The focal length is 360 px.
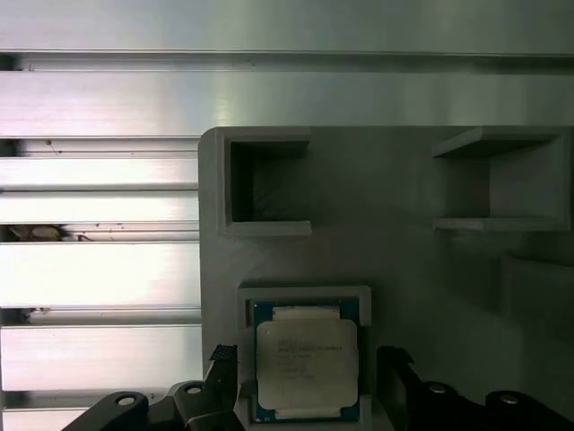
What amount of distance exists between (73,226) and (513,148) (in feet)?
0.654

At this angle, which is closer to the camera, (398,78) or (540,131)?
(540,131)

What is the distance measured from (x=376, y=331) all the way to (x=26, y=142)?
0.617 ft

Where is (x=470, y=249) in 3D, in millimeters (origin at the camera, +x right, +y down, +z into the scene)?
(86, 14, 165)

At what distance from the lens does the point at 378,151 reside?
162 mm

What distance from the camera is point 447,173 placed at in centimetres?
16.3

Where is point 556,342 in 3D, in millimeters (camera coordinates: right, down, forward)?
(129, 59, 168)

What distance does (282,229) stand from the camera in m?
0.124

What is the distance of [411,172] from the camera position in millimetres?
163

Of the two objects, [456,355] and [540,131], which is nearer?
[540,131]

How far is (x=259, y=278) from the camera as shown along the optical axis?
162 millimetres

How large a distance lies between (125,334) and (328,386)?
0.098m

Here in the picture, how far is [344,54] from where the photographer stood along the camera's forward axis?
167 mm

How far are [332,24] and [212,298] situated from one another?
14.0 cm

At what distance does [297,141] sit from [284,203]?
40mm

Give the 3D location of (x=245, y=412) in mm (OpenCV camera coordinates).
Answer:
(-18, 83, 151)

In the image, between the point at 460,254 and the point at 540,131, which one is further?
the point at 460,254

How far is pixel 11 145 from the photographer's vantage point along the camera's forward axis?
16.7 cm

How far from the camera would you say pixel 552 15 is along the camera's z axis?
0.552ft

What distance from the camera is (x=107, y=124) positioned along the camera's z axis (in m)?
0.165
